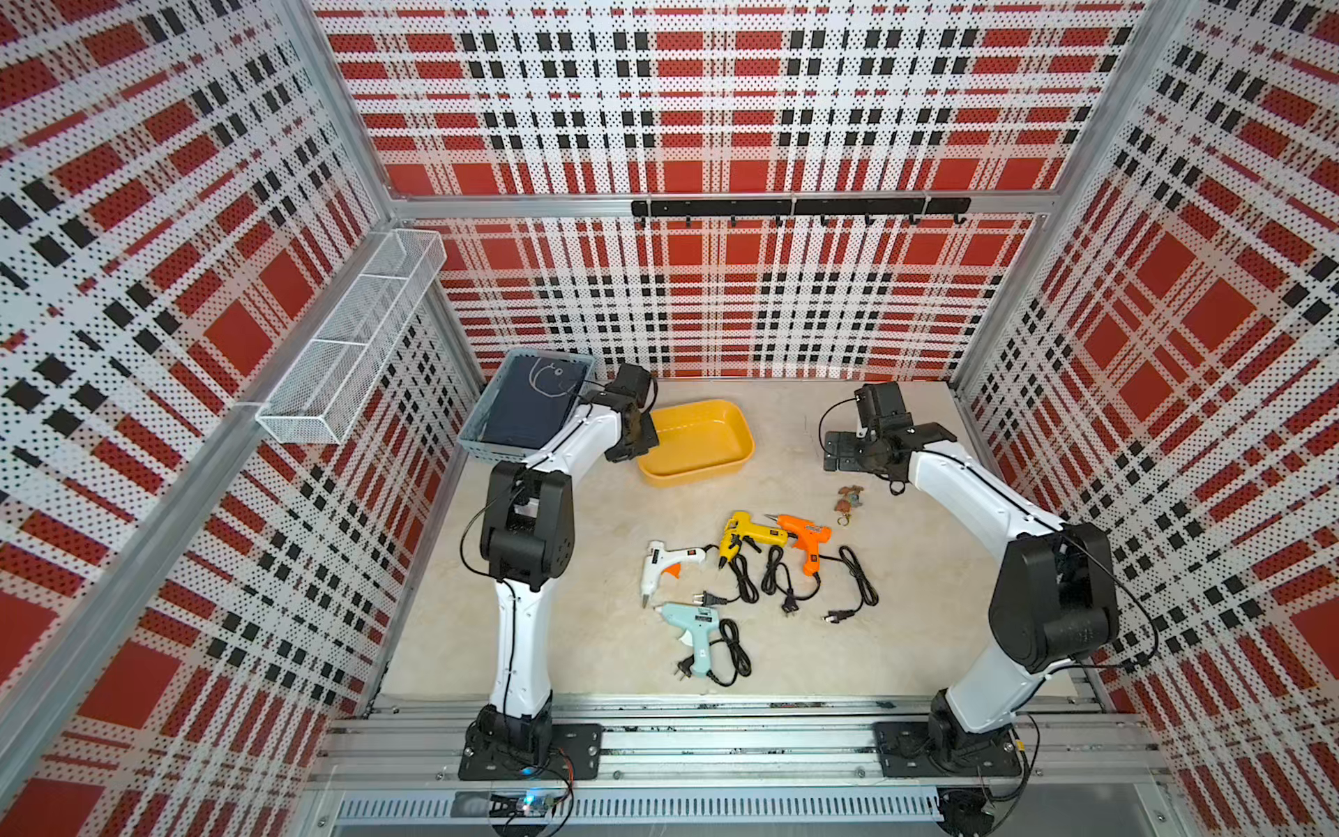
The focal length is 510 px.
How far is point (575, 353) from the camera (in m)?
1.224
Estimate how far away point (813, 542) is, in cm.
95.1
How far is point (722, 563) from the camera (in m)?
0.914
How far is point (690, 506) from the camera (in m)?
1.016
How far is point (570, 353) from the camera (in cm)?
122.3
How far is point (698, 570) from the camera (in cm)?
93.1
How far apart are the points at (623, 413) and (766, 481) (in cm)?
41.9
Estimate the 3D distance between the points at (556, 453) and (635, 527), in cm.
40.0
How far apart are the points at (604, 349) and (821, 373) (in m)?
0.540
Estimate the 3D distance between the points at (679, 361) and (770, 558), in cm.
55.0
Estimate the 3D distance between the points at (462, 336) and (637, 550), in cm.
65.1
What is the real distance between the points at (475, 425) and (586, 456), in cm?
53.5
